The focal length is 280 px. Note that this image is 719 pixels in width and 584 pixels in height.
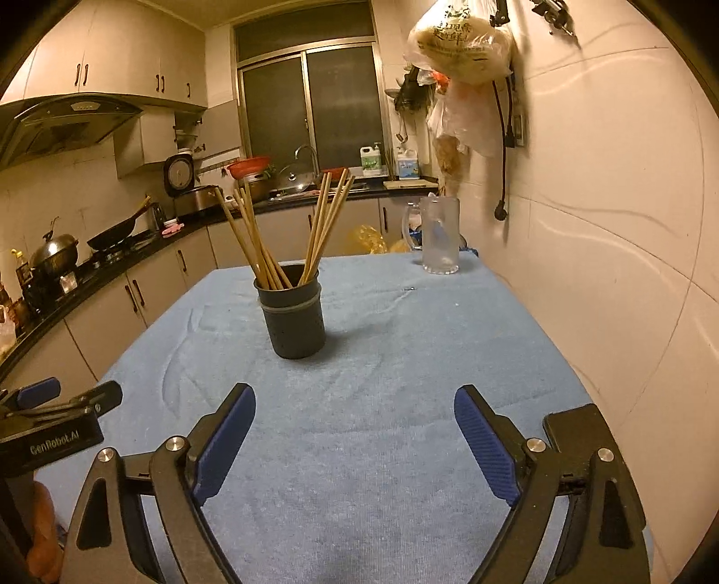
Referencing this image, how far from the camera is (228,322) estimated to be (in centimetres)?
44.5

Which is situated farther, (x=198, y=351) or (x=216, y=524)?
(x=198, y=351)

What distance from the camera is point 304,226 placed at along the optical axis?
153.0cm

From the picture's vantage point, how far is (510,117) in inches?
18.15

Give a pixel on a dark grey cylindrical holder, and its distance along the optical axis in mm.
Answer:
[295, 324], 323 mm

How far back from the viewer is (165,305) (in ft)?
3.800

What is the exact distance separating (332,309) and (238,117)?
2.065 metres

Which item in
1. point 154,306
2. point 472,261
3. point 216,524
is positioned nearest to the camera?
point 216,524

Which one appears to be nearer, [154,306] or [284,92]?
[154,306]

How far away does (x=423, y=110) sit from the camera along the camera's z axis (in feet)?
4.180

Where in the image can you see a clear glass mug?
[438,238]

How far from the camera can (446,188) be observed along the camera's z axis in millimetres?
1222

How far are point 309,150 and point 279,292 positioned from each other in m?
1.979

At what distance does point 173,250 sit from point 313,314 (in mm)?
1320

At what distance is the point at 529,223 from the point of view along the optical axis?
21.32 inches

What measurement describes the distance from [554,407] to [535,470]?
239mm

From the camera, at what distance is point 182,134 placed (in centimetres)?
149.7

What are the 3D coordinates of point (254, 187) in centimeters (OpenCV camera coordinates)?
(-69.8, -85.6, 170.7)

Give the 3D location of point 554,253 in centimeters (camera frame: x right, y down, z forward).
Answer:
(41.5, -11.7, 45.5)
